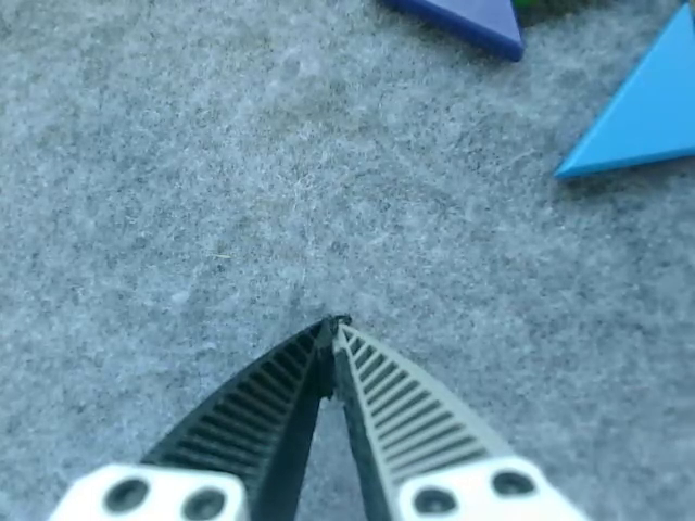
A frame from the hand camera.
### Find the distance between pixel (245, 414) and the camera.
~9.4 cm

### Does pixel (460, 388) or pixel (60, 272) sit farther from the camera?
Pixel (60, 272)

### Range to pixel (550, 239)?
~12.6 cm

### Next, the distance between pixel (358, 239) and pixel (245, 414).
~6.1 cm

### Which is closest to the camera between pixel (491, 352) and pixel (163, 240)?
Pixel (491, 352)

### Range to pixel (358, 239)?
~13.8 cm

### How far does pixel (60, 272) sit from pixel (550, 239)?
~15.0 cm

